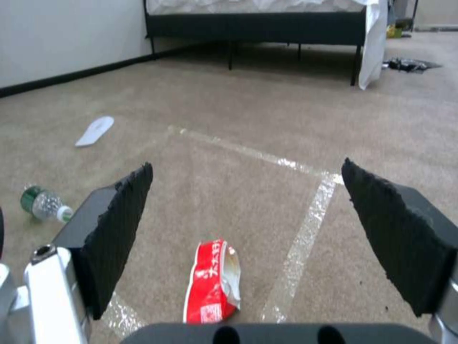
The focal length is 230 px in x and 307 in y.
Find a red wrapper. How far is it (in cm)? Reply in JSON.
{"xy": [213, 282], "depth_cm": 44.3}
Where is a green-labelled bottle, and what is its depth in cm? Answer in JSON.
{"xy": [43, 203], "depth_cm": 62.6}
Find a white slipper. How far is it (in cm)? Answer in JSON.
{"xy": [95, 130], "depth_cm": 110.6}
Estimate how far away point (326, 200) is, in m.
0.660
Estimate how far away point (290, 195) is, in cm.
68.5
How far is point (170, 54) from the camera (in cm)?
269.8
